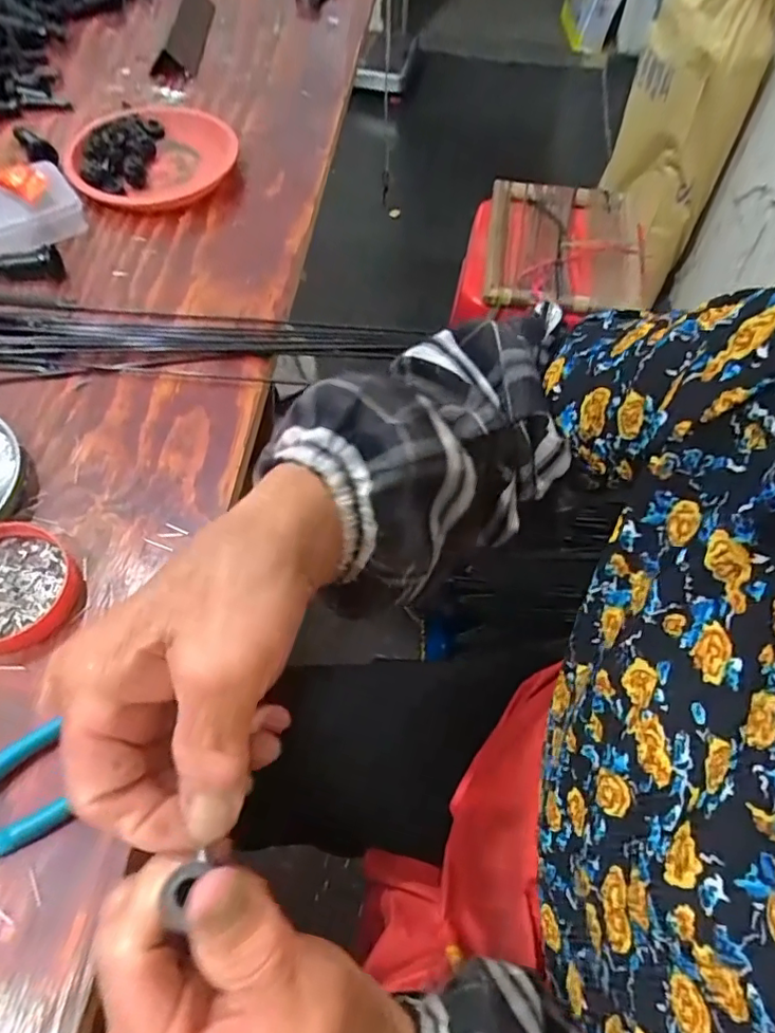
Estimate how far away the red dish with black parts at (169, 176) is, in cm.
54.8
